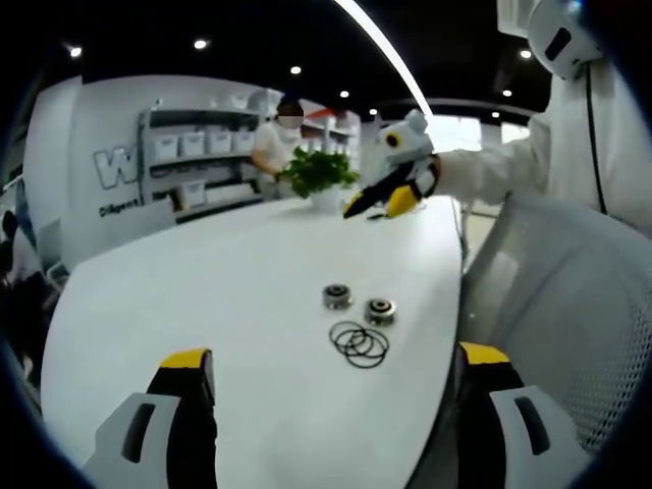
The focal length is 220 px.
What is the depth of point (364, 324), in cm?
26.1
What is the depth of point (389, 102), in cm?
388.9
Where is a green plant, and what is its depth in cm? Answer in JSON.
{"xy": [313, 172], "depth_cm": 88.9}
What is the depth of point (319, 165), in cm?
87.6
